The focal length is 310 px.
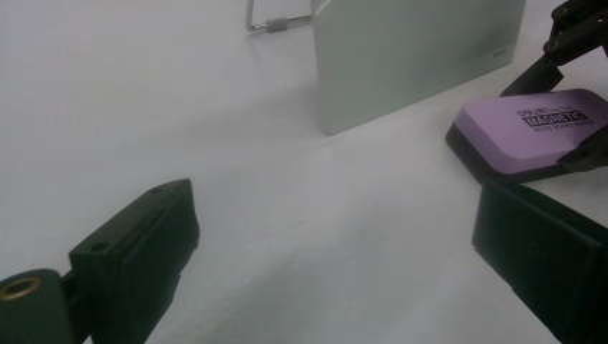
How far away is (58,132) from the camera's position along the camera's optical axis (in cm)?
18.0

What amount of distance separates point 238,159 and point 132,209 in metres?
0.106

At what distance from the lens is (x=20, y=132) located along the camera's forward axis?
17.7cm

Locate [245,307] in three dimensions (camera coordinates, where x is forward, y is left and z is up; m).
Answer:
(0.127, 0.023, -0.056)

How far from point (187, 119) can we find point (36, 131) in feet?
0.276

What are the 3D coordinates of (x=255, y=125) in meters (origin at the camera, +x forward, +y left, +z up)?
(0.199, 0.030, 0.029)

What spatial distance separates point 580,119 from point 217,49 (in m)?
0.259

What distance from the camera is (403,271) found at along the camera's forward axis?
0.471 ft

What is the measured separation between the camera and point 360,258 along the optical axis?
0.146 m

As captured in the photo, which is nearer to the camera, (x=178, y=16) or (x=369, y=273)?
(x=369, y=273)

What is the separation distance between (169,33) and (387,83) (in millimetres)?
192

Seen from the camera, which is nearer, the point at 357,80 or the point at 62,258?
the point at 62,258

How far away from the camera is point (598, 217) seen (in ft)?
0.577

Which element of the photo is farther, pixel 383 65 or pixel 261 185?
pixel 383 65

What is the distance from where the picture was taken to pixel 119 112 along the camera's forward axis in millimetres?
196

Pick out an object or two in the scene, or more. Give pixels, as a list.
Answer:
- thin wire stand [277, 23]

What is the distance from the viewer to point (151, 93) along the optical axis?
21.1 cm

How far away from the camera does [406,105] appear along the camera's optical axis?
227 mm
